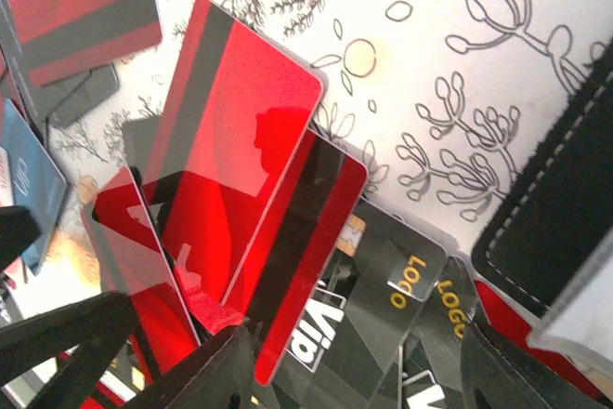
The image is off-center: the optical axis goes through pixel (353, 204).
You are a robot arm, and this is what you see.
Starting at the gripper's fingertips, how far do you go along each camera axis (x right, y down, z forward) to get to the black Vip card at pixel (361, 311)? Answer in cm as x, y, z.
(0.0, -0.4, 1.5)
